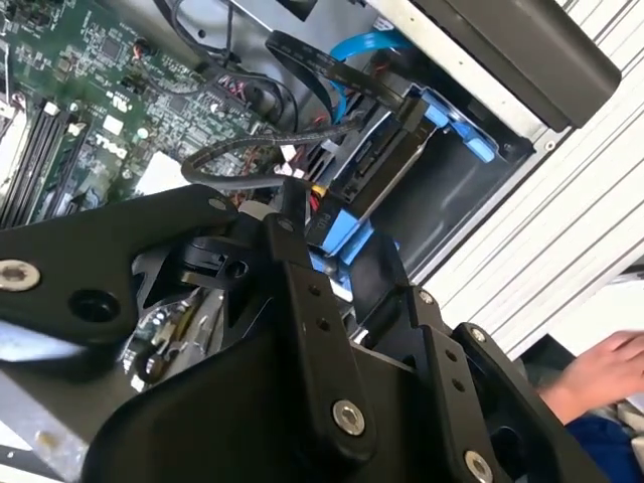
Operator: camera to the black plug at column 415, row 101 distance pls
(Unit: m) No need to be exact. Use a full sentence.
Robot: The black plug at column 415, row 101 sits 0.17 m from the camera.
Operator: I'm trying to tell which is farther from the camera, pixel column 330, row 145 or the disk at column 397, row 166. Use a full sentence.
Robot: Comparing the disk at column 397, row 166 and pixel column 330, row 145, the more distant object is pixel column 330, row 145.
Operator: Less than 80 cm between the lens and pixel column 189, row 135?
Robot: Yes.
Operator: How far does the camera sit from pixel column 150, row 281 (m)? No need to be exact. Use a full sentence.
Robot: In this image, the depth of pixel column 150, row 281 is roughly 0.09 m.
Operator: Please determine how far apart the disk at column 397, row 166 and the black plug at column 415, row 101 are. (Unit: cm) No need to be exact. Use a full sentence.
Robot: The real-world distance between the disk at column 397, row 166 and the black plug at column 415, row 101 is approximately 5 cm.
